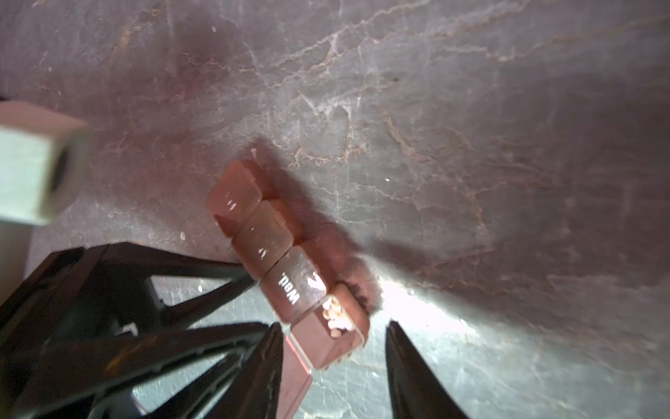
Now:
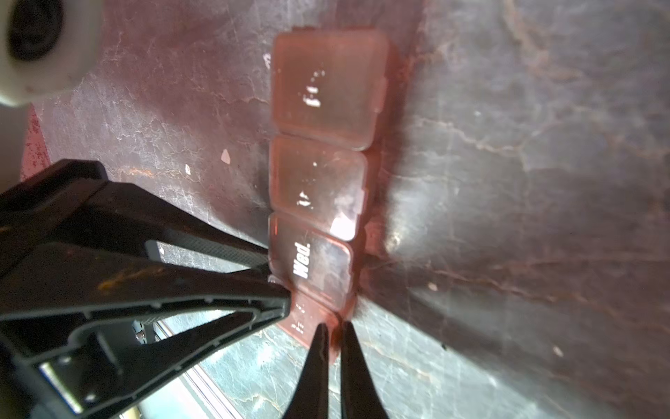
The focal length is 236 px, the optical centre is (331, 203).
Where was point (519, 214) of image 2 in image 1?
[421, 235]
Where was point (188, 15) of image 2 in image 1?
[190, 123]
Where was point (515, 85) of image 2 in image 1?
[402, 164]
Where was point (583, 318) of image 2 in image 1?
[469, 295]
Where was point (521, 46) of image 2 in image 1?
[400, 145]
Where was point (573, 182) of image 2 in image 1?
[441, 213]
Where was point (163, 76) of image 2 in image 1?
[164, 164]
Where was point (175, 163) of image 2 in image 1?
[170, 231]
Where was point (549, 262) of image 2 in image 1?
[443, 263]
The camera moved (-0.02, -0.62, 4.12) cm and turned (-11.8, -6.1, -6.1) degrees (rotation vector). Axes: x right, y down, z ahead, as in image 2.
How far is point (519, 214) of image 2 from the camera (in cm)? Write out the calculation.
Match in image 1: (421, 235)
Lens distortion: small
With the camera's turn undone = (421, 235) rotated by (11.8, 6.1, 6.1) degrees = (448, 198)
Disparity in x = 448 - 519 = -71 px
Pixels from centre = 448 - 331 = 117 px
Depth = (focal length · move right - pixels from centre · move ahead) / disparity = (236 · (-0.02) - 117 · 4.12) / (-71) = (-4.72 - 482.04) / (-71) = -486.76 / (-71) = 6.9 cm
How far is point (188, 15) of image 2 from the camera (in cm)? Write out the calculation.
Match in image 1: (190, 123)
Lens distortion: small, but non-square pixels can throw off triangulation
Estimated depth ≈ 12.7 cm
